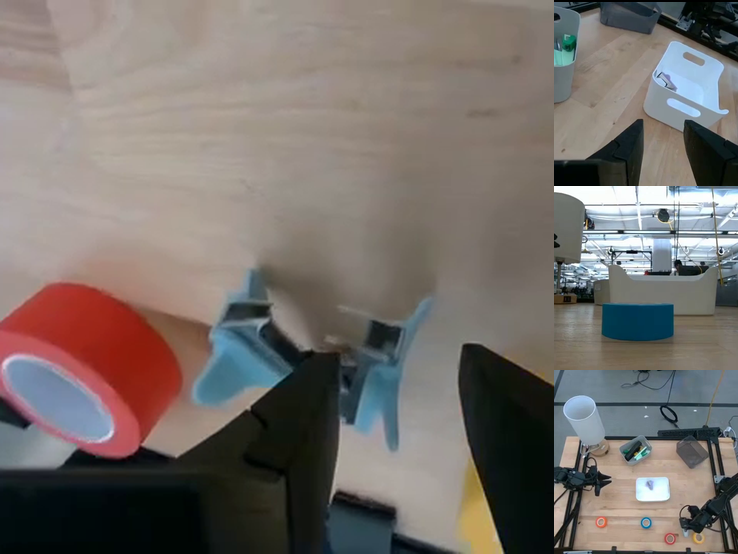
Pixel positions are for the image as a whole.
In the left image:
Report the red tape roll @ (83,366)'s offset above or below the gripper's aim line in the tool frame. -> 2.2 cm down
Does the red tape roll @ (83,366) lie on the left-hand or right-hand side of the gripper? -> left
In which lateral direction, left or right, does the light-blue staple remover @ (253,356) sit relative to the gripper? -> left
If the hand keeps moving straight where it points, how far until the fingertips are level with the red tape roll @ (83,366)? -> around 3.5 cm
